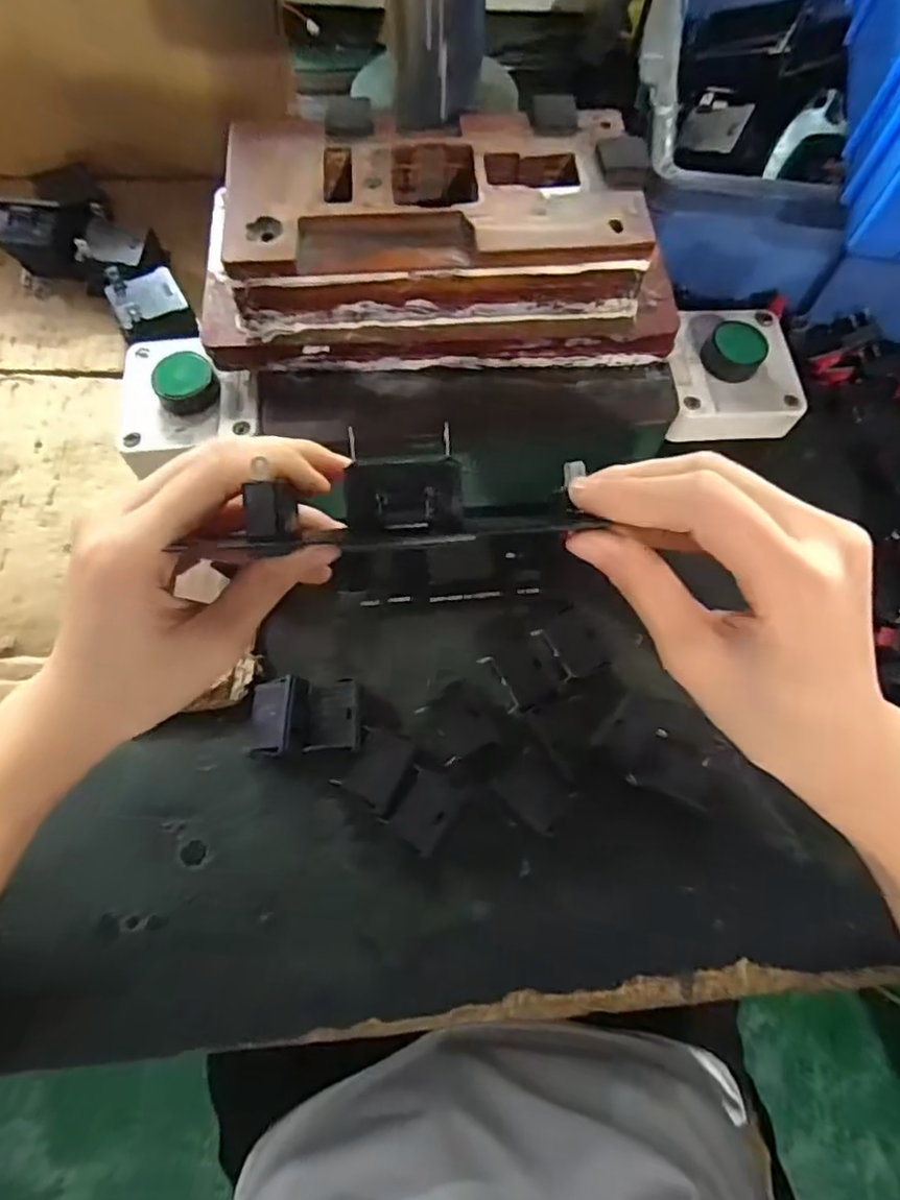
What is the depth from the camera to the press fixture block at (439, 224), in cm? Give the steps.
Edge pixels: (208, 250), (657, 245)
Actual size across the line of sight ≈ 20.5 cm
Size in the image = √((657 - 208)² + (250 - 245)²) = 449 px
Focal length ≈ 640 px
Distance from the camera = focal length × actual size / size in the image = 640 × 20.5 / 449 = 29.2 cm
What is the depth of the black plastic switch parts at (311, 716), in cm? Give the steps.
Edge pixels: (250, 715), (360, 715)
Actual size across the line of sight ≈ 5.2 cm
Size in the image = 360 - 250 = 110 px
Distance from the camera = focal length × actual size / size in the image = 640 × 5.2 / 110 = 30.3 cm
